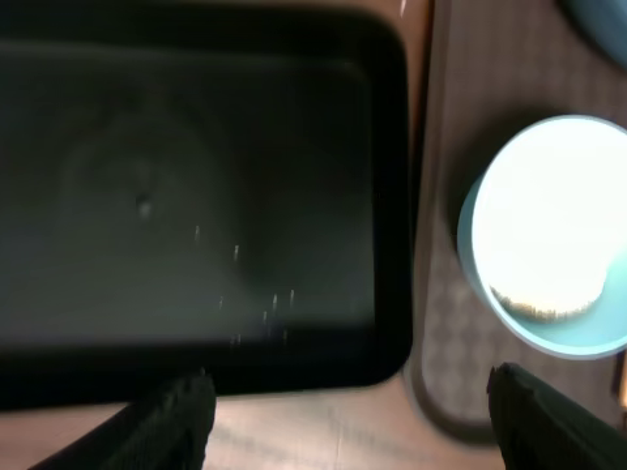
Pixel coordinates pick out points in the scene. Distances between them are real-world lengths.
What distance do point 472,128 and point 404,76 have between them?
68mm

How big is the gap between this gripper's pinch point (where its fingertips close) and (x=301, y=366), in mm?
143

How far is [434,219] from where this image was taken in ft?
0.801

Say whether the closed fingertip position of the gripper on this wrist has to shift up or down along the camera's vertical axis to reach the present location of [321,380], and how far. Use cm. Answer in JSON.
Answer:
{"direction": "down", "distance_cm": 4.4}

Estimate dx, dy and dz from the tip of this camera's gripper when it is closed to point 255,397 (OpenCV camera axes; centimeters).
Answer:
(-3.7, 5.1, 12.8)

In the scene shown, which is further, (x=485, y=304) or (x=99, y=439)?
(x=485, y=304)

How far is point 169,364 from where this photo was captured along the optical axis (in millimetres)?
227

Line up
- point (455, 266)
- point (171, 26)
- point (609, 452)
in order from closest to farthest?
point (609, 452) → point (171, 26) → point (455, 266)

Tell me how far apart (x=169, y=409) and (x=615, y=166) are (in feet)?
0.836

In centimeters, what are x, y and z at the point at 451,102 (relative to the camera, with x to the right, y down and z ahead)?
(8.3, -8.0, 25.0)

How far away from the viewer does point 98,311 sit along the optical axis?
0.741ft

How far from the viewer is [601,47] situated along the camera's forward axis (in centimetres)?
26.0

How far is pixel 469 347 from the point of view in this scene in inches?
9.53

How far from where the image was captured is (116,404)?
0.690 feet

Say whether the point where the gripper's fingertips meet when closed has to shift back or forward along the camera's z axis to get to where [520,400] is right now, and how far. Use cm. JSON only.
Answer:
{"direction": "back", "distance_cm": 1.9}

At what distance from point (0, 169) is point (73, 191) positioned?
0.118 ft

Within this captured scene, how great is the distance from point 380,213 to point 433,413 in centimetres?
11.8

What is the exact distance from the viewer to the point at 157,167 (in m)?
0.232

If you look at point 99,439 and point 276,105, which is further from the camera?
point 276,105

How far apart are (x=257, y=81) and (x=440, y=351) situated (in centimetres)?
18.5

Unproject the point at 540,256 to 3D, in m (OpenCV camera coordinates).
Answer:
(0.136, 0.013, 0.243)

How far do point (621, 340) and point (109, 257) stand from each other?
267 millimetres

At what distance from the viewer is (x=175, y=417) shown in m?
0.078

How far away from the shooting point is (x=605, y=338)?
0.207 meters

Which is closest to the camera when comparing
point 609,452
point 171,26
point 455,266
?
point 609,452

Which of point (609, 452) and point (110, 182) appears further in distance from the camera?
point (110, 182)

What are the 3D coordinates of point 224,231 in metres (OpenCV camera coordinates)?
(-0.048, -0.002, 0.233)
